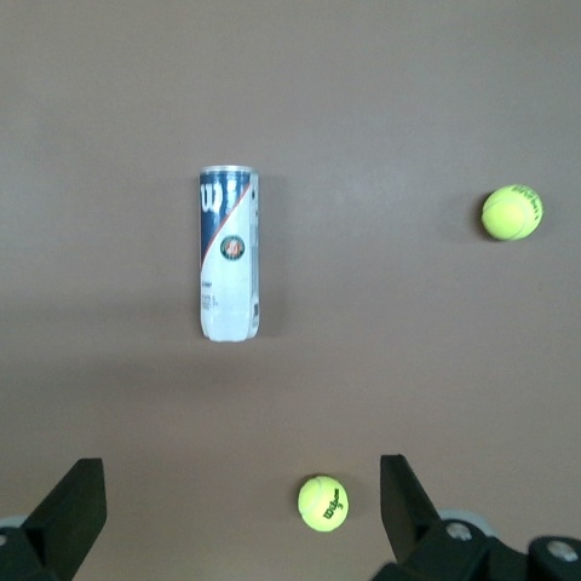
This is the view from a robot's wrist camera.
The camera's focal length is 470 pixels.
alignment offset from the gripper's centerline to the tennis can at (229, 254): 4 cm left and 6 cm up
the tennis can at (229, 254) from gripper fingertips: 40 cm
